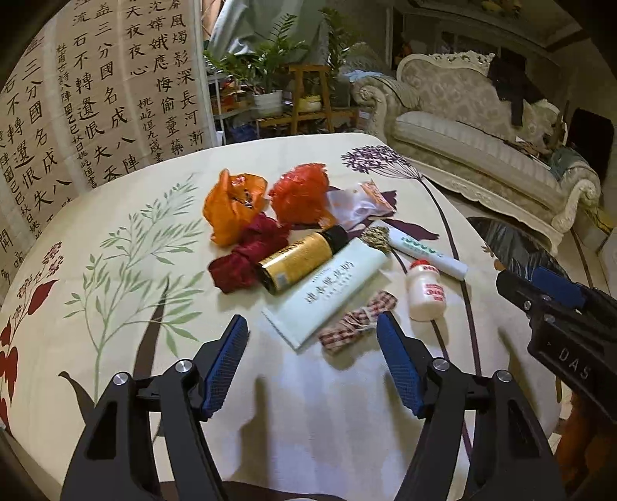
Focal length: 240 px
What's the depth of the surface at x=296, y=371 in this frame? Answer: About 5.0 inches.
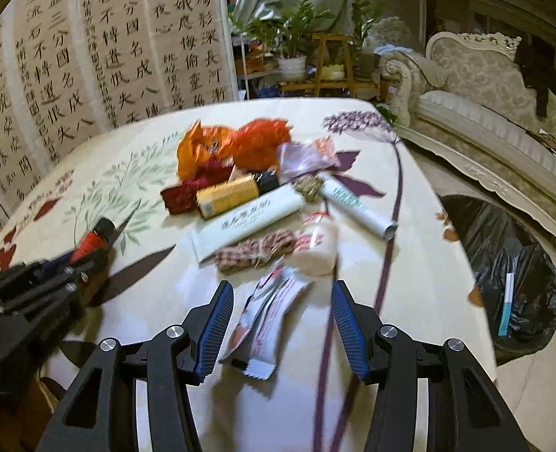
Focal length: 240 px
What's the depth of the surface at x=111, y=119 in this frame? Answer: About 28.3 inches.
